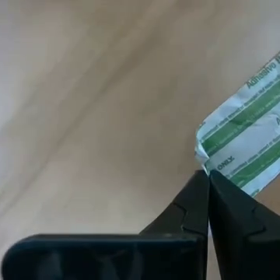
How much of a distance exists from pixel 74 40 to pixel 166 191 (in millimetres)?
59

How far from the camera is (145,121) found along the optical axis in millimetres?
86

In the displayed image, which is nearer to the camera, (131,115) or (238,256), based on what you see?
(238,256)

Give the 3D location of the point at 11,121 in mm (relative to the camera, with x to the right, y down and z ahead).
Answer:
(-42, -6, 93)

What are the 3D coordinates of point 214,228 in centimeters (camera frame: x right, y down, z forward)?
(2.6, 3.1, 8.5)

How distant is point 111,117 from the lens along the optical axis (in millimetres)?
88

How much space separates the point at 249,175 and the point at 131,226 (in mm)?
47

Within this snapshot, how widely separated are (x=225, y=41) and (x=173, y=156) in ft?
0.14

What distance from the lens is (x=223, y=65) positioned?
7.9cm

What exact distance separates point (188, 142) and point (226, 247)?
35mm

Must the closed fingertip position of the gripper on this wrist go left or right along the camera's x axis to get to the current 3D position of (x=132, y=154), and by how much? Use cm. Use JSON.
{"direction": "left", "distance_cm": 3.1}

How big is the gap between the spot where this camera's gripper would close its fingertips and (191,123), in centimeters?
3.6

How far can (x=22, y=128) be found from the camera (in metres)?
0.09

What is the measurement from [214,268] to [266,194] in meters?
0.04

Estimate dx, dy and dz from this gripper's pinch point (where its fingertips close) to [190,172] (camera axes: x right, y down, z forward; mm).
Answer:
(-11, -9, -18)

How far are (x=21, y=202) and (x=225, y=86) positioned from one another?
0.273 ft

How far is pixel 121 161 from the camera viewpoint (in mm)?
90

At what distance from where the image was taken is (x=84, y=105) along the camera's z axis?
88mm

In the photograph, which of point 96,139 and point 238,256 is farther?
point 96,139

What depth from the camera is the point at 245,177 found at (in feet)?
0.28

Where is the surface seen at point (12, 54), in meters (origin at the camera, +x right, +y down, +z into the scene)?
(-0.040, -0.027, 0.088)

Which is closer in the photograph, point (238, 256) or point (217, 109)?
point (238, 256)

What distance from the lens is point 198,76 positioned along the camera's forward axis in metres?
0.08

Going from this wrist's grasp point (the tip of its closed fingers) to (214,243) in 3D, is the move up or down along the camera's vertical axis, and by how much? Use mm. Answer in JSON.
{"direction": "down", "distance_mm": 18}

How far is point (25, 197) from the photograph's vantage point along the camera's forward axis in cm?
9.8
